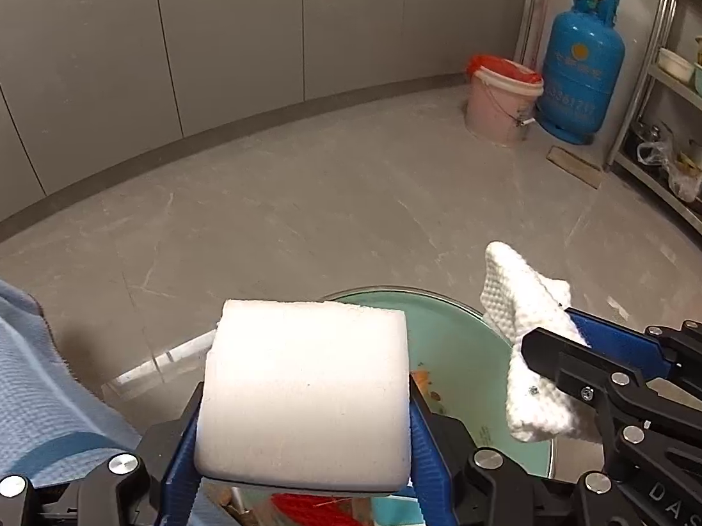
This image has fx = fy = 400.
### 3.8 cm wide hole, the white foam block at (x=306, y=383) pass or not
No

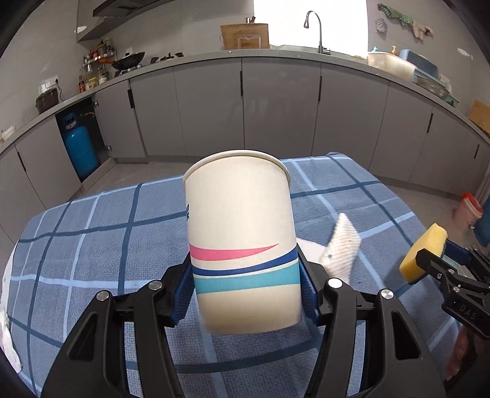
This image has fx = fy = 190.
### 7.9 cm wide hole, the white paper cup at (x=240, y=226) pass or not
Yes

